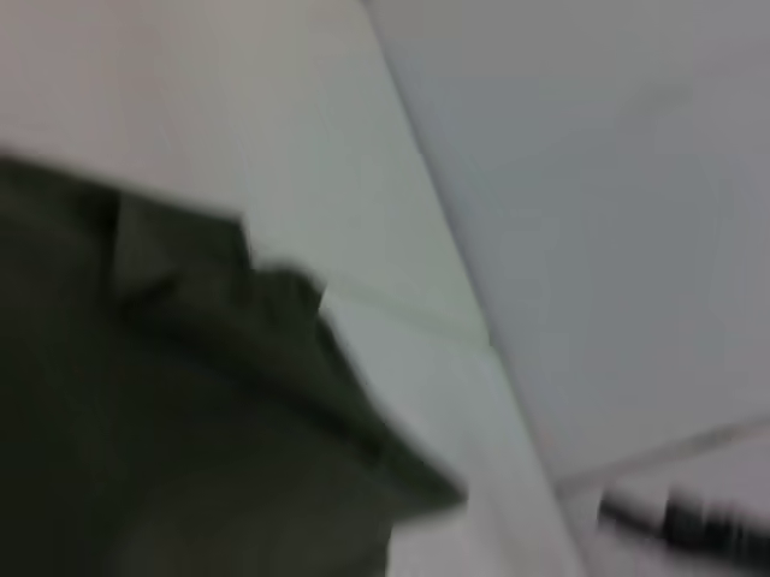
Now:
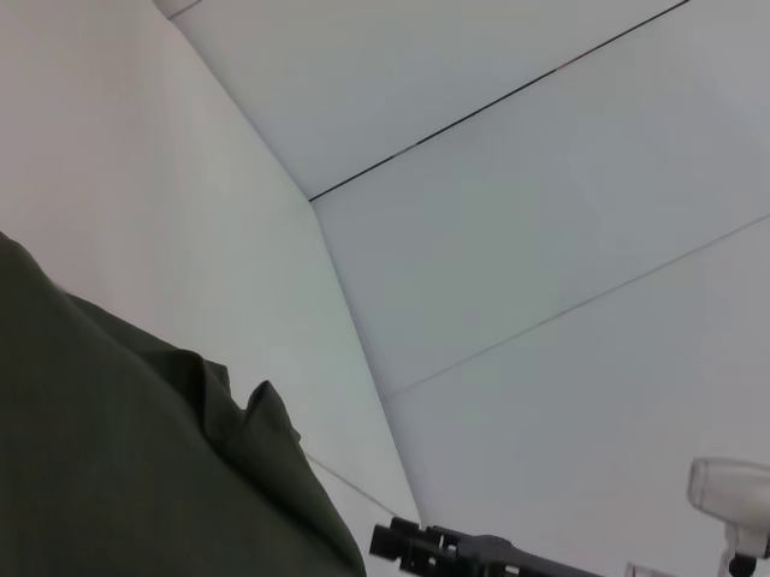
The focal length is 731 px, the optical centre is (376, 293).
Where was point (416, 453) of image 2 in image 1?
[484, 272]
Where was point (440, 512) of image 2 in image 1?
[510, 331]
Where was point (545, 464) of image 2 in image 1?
[624, 280]
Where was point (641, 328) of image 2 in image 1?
[746, 121]
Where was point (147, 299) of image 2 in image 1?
[142, 153]
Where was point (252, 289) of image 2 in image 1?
[283, 115]
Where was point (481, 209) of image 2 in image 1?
out of view
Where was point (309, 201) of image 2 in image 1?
out of view
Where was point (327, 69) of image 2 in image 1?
out of view
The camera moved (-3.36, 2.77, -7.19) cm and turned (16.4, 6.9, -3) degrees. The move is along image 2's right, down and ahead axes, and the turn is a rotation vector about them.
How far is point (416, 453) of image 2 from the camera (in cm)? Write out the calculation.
In image 1: (484, 272)
Lens distortion: small
With the camera's turn undone = (484, 272) rotated by (-16.4, -6.9, 3) degrees = (392, 488)
Disparity in y = 488 − 453 = 35 px
Pixels from centre = 488 − 293 = 195 px
Depth = (focal length × move down − pixels from centre × move ahead) / disparity = (731 × 2.77 − 195 × (-7.19)) / 35 = (2024.87 − (-1402.05)) / 35 = 3426.92 / 35 = 97.9 cm
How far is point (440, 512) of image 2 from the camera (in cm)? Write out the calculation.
In image 1: (510, 331)
Lens distortion: small
With the camera's turn undone = (510, 331) rotated by (-16.4, -6.9, 3) degrees = (417, 553)
Disparity in y = 553 − 512 = 41 px
Pixels from centre = 553 − 293 = 260 px
Depth = (focal length × move down − pixels from centre × move ahead) / disparity = (731 × 2.77 − 260 × (-7.19)) / 41 = (2024.87 − (-1869.4)) / 41 = 3894.27 / 41 = 95.0 cm
